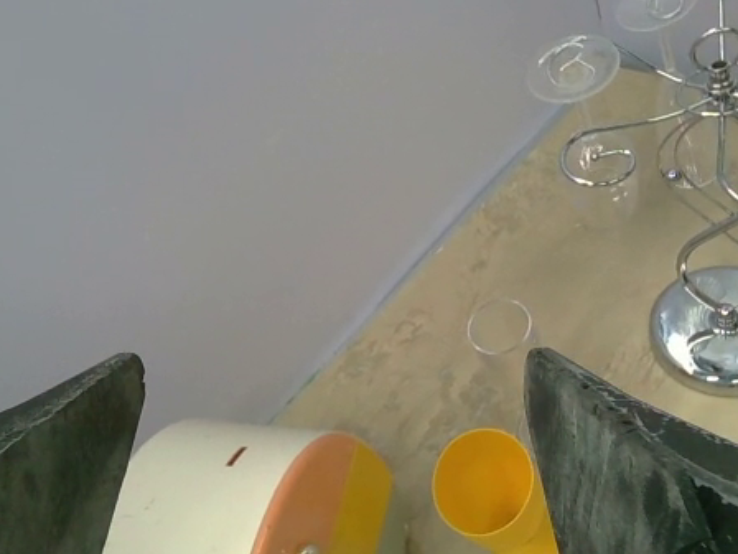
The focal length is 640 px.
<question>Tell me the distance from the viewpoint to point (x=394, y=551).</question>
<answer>roughly 615 mm</answer>
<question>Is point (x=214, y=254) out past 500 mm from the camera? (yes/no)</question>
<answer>yes</answer>
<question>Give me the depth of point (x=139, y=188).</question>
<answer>roughly 631 mm</answer>
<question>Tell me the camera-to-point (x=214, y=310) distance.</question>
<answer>roughly 742 mm</answer>
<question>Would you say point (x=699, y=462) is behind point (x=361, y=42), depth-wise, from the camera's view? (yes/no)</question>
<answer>no</answer>
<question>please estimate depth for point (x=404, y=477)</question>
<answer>roughly 717 mm</answer>
